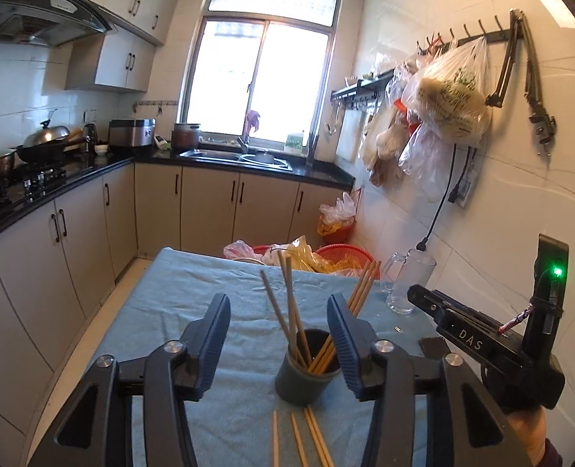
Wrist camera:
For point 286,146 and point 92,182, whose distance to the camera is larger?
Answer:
point 286,146
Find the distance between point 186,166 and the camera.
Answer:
53.8 in
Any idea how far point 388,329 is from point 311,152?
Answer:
62.0 in
